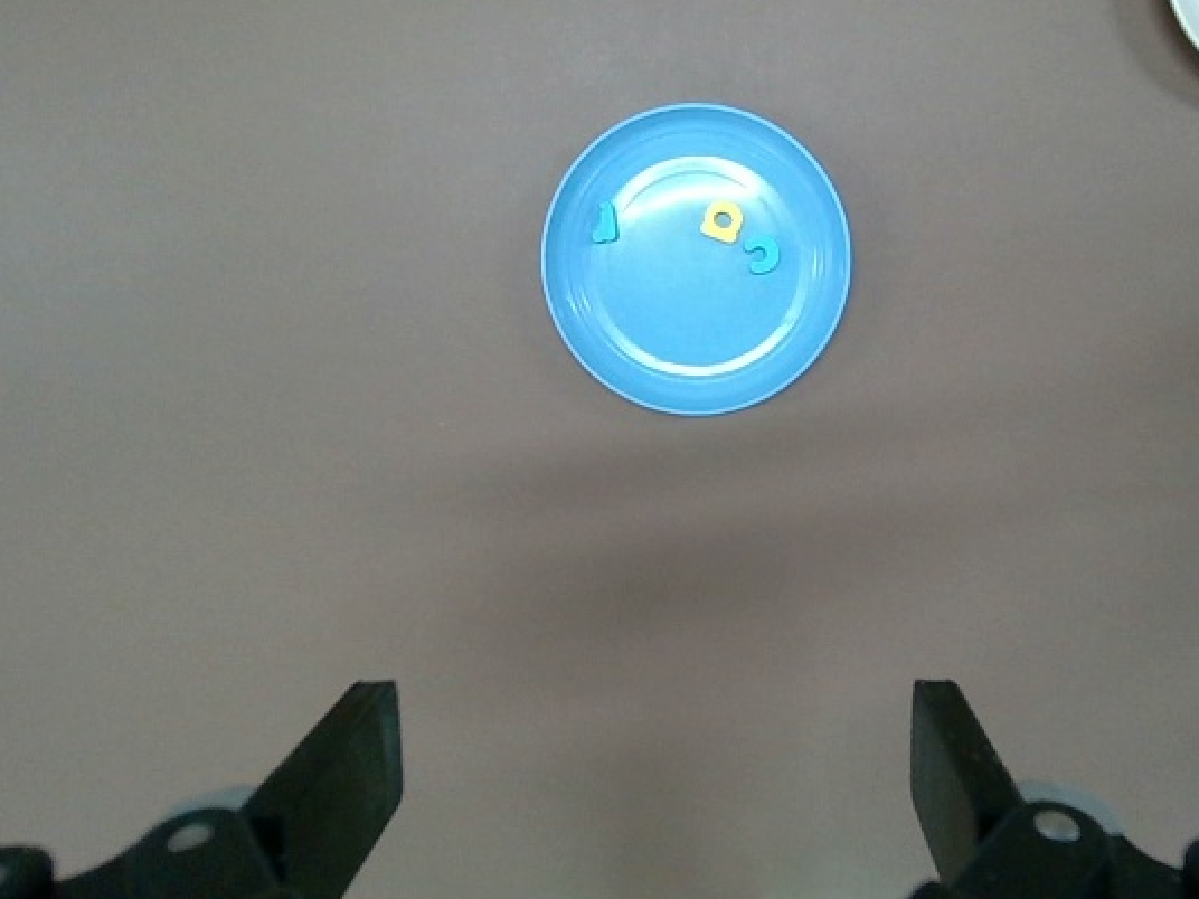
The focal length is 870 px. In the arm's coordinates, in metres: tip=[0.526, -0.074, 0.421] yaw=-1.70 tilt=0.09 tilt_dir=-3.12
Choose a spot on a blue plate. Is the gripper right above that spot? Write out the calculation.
Blue plate: at (685, 329)
Going straight down, the gripper lands at: (690, 352)
Gap right in the picture ≈ -0.003 m
Gap up in the picture ≈ 0.015 m
Picture right, in the arm's axes = (cos(yaw), sin(yaw)) = (cos(-1.70), sin(-1.70)) = (-0.129, -0.992)
Picture up, in the arm's axes = (-sin(yaw), cos(yaw)) = (0.992, -0.129)
Move = gap right × picture right + gap up × picture up = -0.003 × (-0.129, -0.992) + 0.015 × (0.992, -0.129) = (0.015, 0.001) m
New position = tip + move = (0.526, -0.074) + (0.015, 0.001) = (0.541, -0.073) m
Length of the move = √(0.015² + 0.001²) = 0.015 m
Lined up (within 0.02 m)? 0.015 < 0.02, so yes
